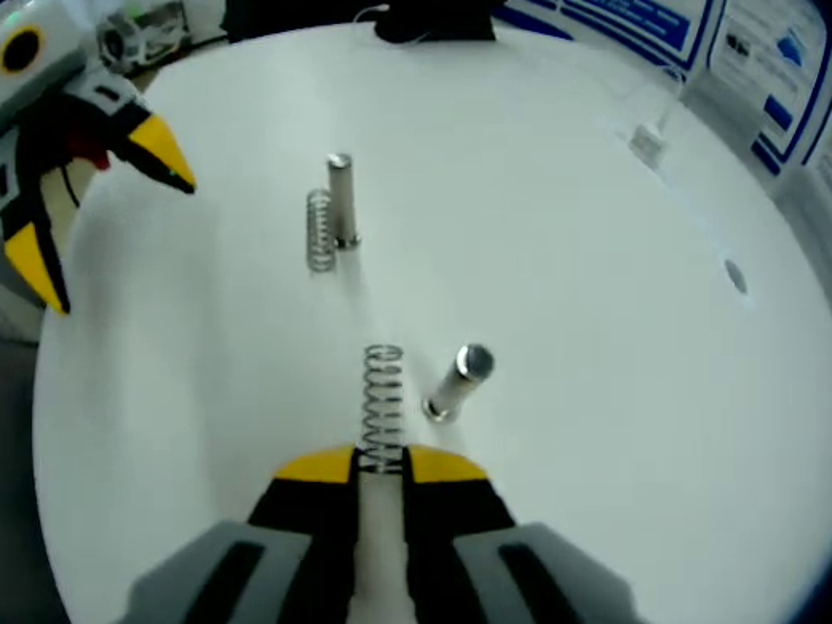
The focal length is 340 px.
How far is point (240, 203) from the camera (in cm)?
20.7
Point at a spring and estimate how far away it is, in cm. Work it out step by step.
Position in the image: (382, 361)
Edge pixels: (363, 409), (402, 409)
Size in the image = 402 - 363 = 39 px
True size ≈ 1.7 cm
Depth = focal length × true size / size in the image = 340 × 1.7 / 39 = 14.8 cm
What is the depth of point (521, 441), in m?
0.13
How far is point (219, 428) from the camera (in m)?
0.13
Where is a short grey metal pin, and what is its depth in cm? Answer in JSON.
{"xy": [339, 165], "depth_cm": 13.9}
